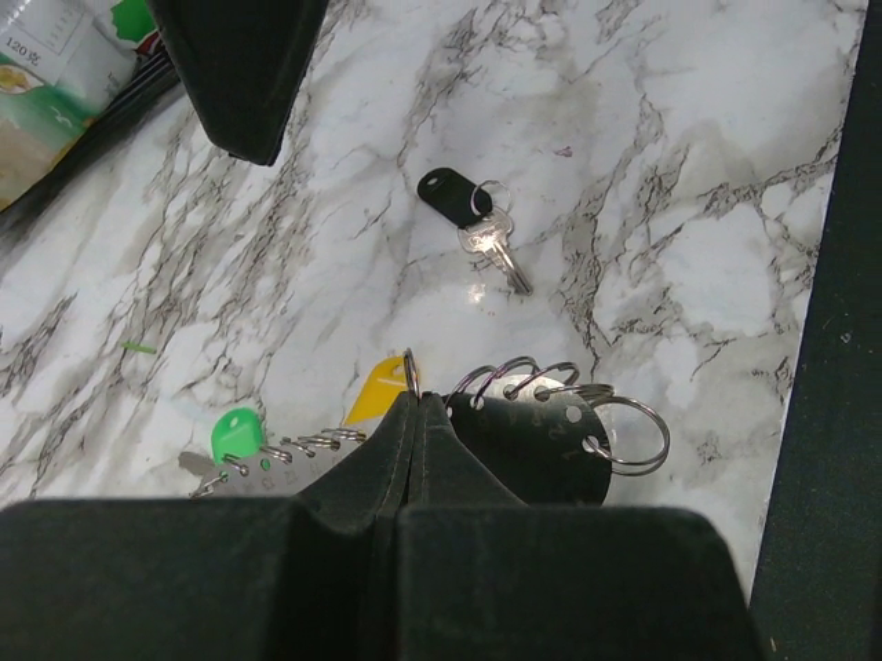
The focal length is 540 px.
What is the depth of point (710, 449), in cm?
17.2
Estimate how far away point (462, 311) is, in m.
0.229
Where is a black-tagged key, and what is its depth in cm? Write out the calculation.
Position in the image: (443, 189)
Edge pixels: (441, 214), (468, 179)
Size in pixels = sqrt((468 - 441)^2 + (214 - 179)^2) = 44 px
Actual size: about 2.2 cm
Depth = focal length * actual size / size in pixels = 540 * 2.2 / 44 = 27.0 cm
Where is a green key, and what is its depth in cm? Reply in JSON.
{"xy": [237, 434], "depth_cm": 23.1}
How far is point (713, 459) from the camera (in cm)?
17.0
